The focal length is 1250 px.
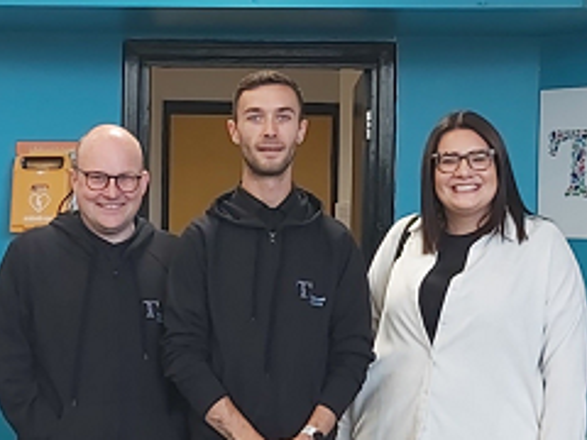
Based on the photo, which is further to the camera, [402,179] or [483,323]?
[402,179]

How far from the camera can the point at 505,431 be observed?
259 centimetres

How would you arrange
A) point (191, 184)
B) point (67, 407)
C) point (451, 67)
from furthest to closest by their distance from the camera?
point (191, 184) > point (451, 67) > point (67, 407)

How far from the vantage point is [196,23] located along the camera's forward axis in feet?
15.2

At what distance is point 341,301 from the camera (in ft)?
8.64

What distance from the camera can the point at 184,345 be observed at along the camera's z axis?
2.56 meters

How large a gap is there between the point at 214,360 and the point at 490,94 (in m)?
2.60

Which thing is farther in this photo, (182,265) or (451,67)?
(451,67)

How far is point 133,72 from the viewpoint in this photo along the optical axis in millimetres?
4904

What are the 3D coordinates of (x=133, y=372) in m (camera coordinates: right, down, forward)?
(-0.33, 0.32, 2.60)

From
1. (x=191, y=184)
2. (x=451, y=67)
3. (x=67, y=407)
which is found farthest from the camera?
(x=191, y=184)

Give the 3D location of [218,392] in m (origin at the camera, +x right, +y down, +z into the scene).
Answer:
(-0.15, 0.35, 2.52)

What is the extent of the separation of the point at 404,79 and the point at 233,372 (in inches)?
100.0

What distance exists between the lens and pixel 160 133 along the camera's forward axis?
28.5 feet

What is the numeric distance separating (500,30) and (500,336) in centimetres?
236

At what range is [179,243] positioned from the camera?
266 cm

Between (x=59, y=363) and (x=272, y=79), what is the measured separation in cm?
74

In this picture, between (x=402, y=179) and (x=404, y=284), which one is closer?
(x=404, y=284)

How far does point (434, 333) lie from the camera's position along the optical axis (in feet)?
8.62

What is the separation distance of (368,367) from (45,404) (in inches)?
27.0

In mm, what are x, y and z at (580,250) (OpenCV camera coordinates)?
(1106, 118, 4829)

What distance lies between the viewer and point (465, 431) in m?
2.60

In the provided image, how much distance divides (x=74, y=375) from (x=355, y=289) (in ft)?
2.02
